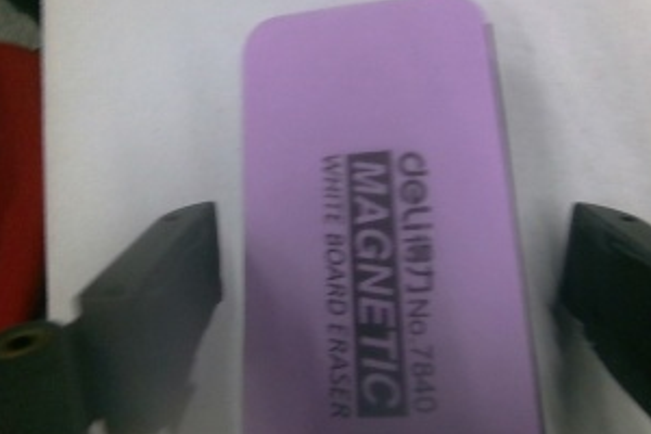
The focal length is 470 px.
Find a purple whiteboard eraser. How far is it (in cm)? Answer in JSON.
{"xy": [389, 367], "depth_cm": 7.5}
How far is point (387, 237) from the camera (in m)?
0.087
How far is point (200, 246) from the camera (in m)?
0.085
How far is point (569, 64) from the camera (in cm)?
11.7
